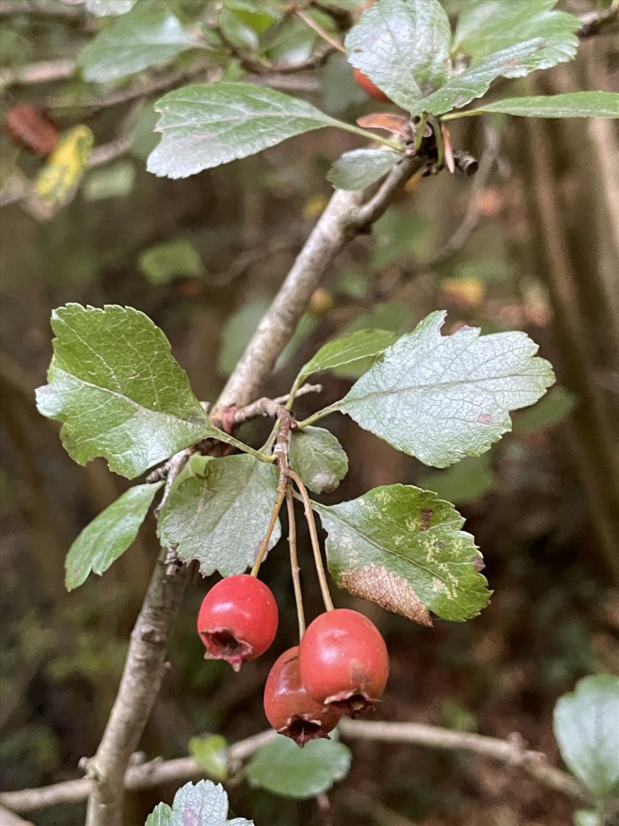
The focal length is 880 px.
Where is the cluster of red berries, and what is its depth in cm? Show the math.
Pixel: (302, 668)
Edge pixels: (203, 602), (376, 701)
Span in pixels = sqrt((376 - 203)**2 + (701 - 602)**2) = 199 px
Actual span ~ 2.4 cm
Distance = focal length * actual span / span in pixels = 880 * 2.4 / 199 = 10.6 cm
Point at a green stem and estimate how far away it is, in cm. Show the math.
Pixel: (295, 561)
Edge pixels: (289, 483), (300, 640)
Span in pixels = sqrt((300 - 289)**2 + (640 - 483)**2) = 157 px
Actual span ~ 2.0 cm
Distance = focal length * actual span / span in pixels = 880 * 2.0 / 157 = 11.2 cm
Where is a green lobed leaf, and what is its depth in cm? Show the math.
Pixel: (446, 390)
Edge pixels: (334, 408), (551, 367)
Span in pixels = sqrt((551 - 334)**2 + (408 - 367)**2) = 221 px
Actual span ~ 2.7 cm
Distance = focal length * actual span / span in pixels = 880 * 2.7 / 221 = 10.8 cm
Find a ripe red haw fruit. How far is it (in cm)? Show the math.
Pixel: (344, 662)
Edge pixels: (331, 611), (357, 715)
Span in pixels = sqrt((357 - 331)**2 + (715 - 611)**2) = 107 px
Actual span ~ 1.2 cm
Distance = focal length * actual span / span in pixels = 880 * 1.2 / 107 = 9.9 cm
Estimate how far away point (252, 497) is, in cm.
11.5
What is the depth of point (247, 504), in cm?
11.5
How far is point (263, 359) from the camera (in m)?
0.15
